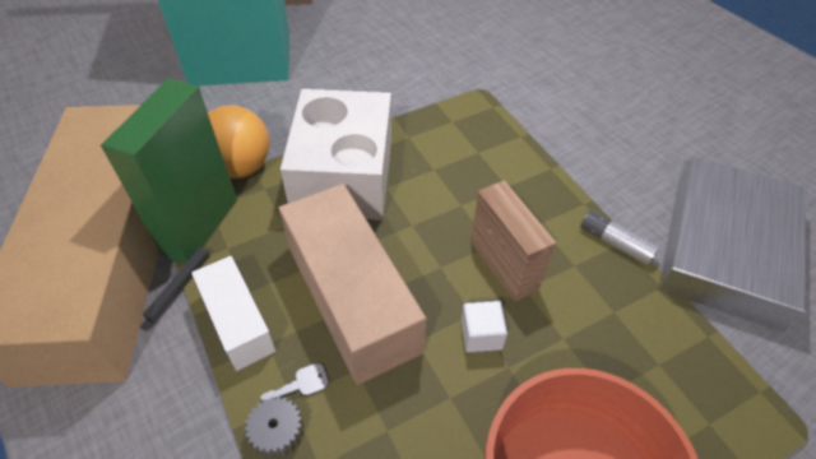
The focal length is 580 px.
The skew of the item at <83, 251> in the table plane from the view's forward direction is 4 deg.
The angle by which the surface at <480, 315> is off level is 0 deg.
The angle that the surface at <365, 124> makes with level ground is 0 deg.
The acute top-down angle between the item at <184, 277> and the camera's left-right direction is 65 deg.
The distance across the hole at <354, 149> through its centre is 1.6 in.
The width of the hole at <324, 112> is 1.7 in.
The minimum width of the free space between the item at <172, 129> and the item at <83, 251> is 0.2 in.
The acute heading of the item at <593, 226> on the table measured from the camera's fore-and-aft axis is 52 deg.
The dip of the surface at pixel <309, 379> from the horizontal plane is 0 deg.
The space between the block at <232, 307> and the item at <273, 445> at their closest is 1.5 in.
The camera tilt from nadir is 38 deg.
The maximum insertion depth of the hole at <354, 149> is 0.6 in.
